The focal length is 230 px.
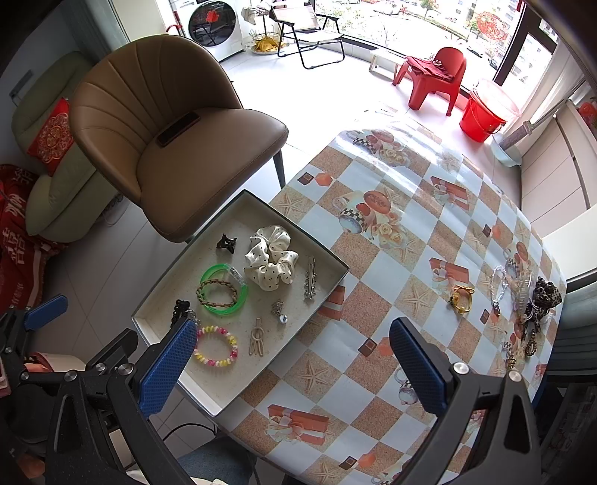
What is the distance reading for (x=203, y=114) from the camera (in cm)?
63.7

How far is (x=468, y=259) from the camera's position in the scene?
1.093ft

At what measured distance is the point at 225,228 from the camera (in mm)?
366

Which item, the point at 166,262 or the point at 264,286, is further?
the point at 166,262

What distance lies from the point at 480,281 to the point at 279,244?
0.372m

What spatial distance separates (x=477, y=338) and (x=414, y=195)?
292 mm

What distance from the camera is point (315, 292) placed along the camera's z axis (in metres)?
0.327

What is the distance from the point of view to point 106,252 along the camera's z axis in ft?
3.230

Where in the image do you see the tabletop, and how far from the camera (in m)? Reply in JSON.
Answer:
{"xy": [392, 261], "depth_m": 0.342}

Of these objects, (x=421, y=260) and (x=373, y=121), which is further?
(x=373, y=121)

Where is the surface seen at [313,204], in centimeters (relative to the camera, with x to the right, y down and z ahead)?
(3.5, -8.3, 37.6)

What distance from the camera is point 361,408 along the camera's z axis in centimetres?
27.5

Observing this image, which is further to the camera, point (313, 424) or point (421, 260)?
point (421, 260)

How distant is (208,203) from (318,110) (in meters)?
1.073

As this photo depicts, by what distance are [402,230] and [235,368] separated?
0.344 meters

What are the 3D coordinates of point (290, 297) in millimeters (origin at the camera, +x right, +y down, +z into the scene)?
(-2, 62, 326)

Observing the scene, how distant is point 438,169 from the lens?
38.6 cm

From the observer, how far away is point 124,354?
109 mm
